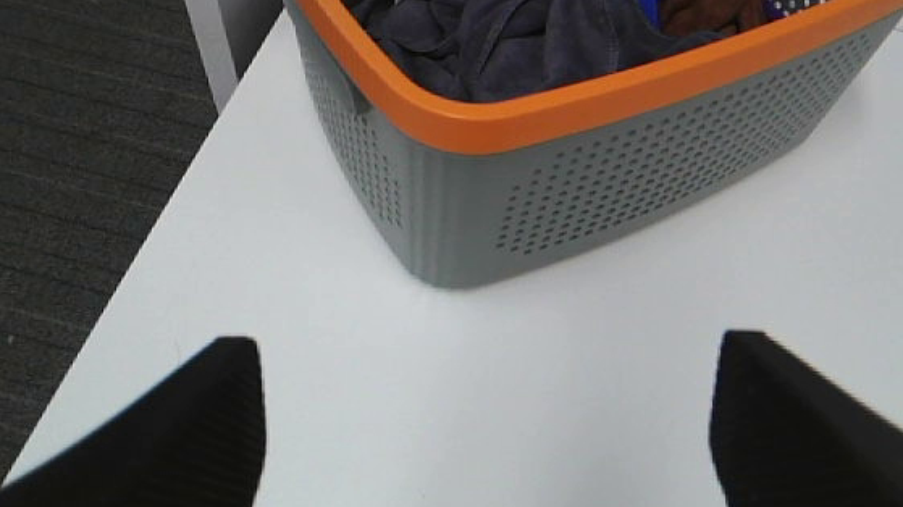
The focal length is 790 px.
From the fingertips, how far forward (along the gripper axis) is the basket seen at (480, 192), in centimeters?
26.1 cm ahead.
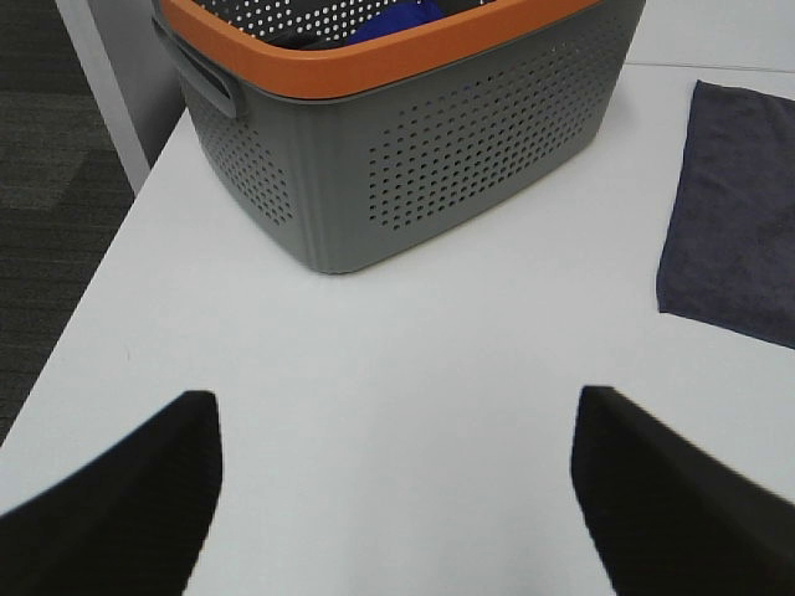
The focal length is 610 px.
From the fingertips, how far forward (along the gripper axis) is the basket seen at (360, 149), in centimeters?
28.3 cm ahead.
